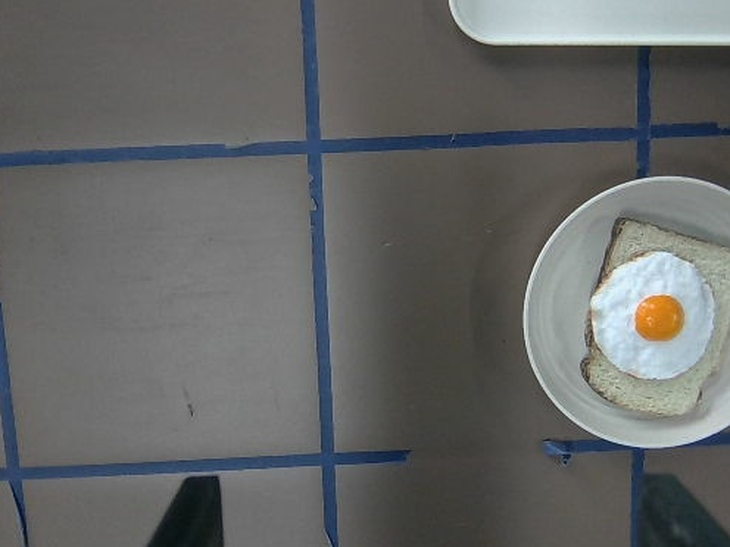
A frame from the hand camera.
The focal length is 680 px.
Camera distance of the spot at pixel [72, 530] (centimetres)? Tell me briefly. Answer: About 54.4 centimeters.
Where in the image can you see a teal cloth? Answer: No teal cloth in view, so I can't say.
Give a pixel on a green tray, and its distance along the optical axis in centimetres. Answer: I don't see a green tray.
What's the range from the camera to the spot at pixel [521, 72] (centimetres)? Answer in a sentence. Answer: It's roughly 48.5 centimeters from the lens.
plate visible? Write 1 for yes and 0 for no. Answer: 1
